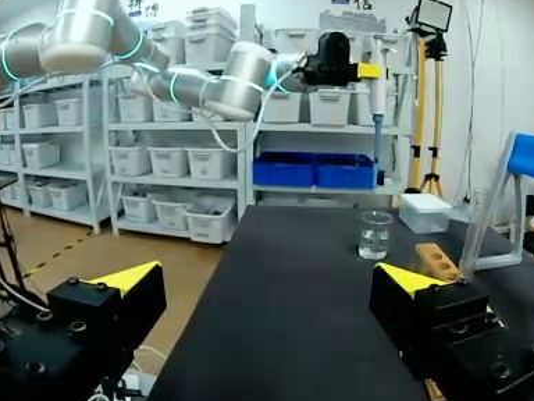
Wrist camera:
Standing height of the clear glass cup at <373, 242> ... 3.1 inches
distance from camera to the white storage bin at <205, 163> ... 81.9 inches
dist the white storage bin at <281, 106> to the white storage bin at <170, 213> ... 45.8 inches
